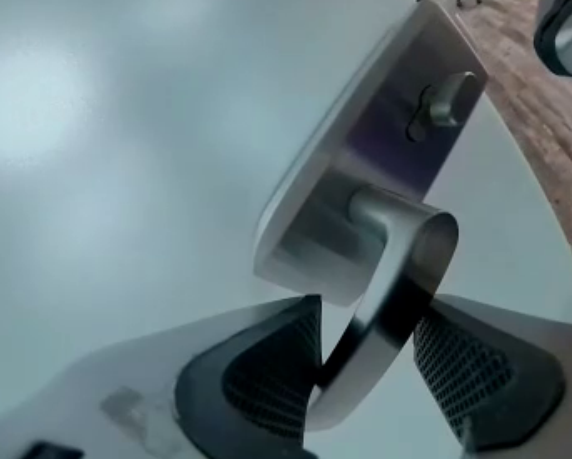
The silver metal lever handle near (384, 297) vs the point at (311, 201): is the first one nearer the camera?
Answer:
yes
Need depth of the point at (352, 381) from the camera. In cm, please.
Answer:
around 9.2 centimetres
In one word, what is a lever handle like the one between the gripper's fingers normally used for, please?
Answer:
Opening
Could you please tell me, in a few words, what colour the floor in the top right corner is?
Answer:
Brown
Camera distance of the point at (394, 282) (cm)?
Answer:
around 8.1 centimetres
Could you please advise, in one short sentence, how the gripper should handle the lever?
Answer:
Grip the lever firmly and turn it gently without forcing it.
